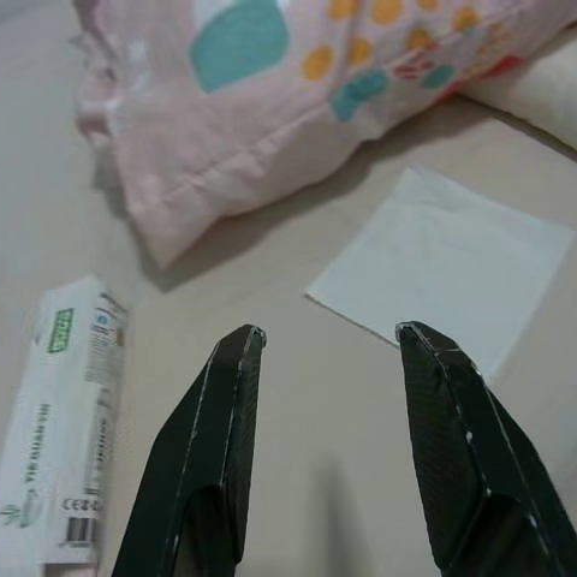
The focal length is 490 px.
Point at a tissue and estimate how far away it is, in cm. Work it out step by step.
Position in the image: (446, 257)
Edge pixels: (365, 223), (533, 315)
Size in the image = √((533 − 365)² + (315 − 223)²) = 192 px
Physical size ≈ 10.1 cm
Depth = focal length × physical size ÷ size in the image = 490 × 10.1 ÷ 192 = 25.8 cm
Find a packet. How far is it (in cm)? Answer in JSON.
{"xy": [55, 421], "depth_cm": 21.1}
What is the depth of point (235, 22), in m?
0.24
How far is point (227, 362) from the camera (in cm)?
8.6
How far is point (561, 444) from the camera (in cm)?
21.0
